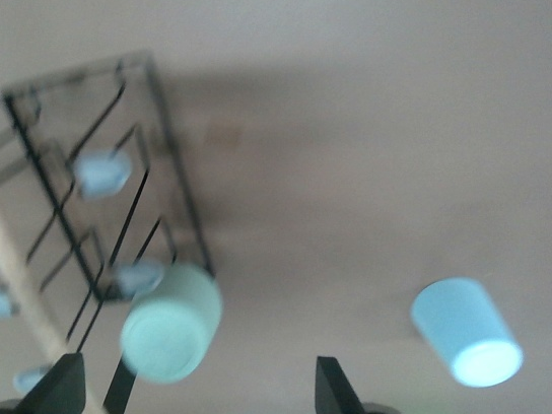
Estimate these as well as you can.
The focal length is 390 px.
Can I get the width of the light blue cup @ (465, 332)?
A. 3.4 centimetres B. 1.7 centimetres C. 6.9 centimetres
C. 6.9 centimetres
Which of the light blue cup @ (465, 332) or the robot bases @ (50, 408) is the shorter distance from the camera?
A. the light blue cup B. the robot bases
B. the robot bases
